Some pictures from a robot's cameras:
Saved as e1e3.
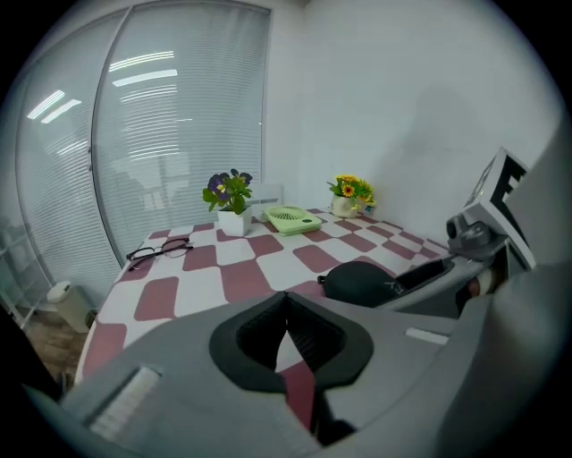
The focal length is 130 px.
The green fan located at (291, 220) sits 35.0 centimetres from the camera.
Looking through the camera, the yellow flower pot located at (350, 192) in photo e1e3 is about 38.1 centimetres away.
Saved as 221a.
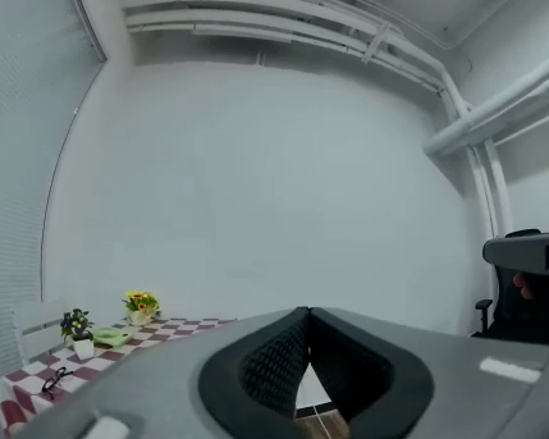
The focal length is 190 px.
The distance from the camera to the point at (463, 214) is 141.0 centimetres.
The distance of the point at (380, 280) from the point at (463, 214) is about 132.5 centimetres.
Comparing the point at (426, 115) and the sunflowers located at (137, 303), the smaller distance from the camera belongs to the sunflowers located at (137, 303).
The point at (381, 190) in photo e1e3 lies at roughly 46.7 centimetres from the camera.
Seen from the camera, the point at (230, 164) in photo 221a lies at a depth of 117.4 centimetres.
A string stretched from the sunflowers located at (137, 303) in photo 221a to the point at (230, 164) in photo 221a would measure 90.1 centimetres.
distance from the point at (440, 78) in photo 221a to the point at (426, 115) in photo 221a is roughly 45.6 centimetres
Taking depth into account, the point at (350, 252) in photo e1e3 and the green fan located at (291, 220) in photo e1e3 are 16.6 centimetres apart.
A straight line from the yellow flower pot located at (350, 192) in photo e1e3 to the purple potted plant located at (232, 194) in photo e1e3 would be 33.3 centimetres long.
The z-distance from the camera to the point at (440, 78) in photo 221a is 130.5 centimetres.
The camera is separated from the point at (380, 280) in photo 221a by 114.9 centimetres.
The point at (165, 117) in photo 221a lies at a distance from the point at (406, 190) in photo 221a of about 189.1 centimetres.
